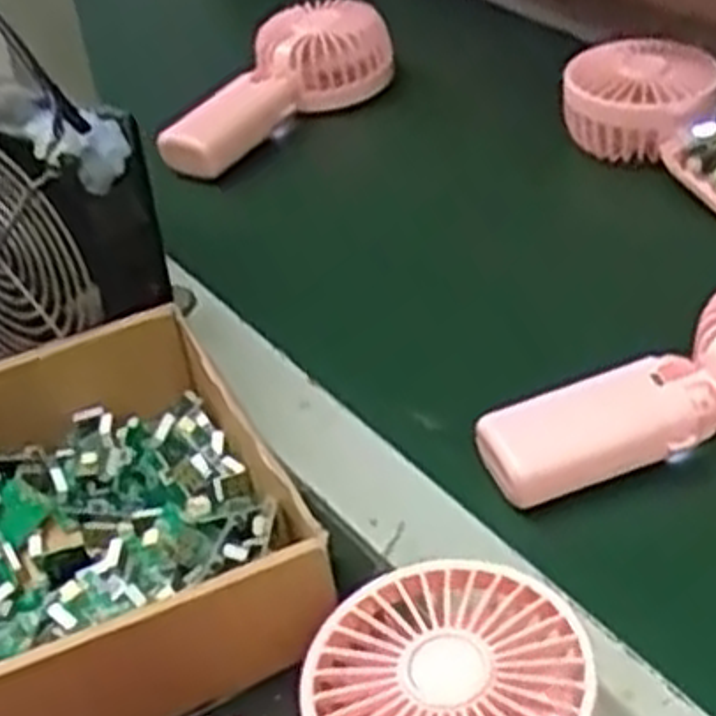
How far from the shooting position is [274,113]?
2.483ft

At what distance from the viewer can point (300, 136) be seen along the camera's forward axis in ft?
2.587

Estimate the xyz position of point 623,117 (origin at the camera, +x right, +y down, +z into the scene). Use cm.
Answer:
(14.7, -13.2, 67.9)

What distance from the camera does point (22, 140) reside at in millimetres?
506

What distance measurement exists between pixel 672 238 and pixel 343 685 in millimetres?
486

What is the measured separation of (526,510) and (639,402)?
0.063 metres

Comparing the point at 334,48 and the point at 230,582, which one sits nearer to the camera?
the point at 230,582

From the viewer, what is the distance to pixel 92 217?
1.714 ft

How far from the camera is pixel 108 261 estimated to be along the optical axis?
1.779 ft

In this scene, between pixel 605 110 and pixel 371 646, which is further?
pixel 605 110

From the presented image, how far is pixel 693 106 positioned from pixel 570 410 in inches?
10.04

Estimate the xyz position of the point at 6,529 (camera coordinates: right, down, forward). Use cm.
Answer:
(-13.8, 6.8, 48.3)

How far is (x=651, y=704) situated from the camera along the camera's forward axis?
38.8 cm

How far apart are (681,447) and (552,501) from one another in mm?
57

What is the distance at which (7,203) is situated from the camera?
52.2 centimetres

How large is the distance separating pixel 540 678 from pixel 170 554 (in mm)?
148

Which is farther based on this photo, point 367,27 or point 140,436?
point 367,27

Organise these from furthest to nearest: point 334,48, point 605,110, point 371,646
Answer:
point 334,48 > point 605,110 > point 371,646

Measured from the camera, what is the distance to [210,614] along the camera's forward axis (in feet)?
1.274

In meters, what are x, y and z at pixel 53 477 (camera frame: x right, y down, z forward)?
(-0.122, 0.048, 0.496)

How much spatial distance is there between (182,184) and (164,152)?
28mm

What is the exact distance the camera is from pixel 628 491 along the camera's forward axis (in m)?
0.490

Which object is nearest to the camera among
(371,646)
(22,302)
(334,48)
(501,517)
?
(371,646)
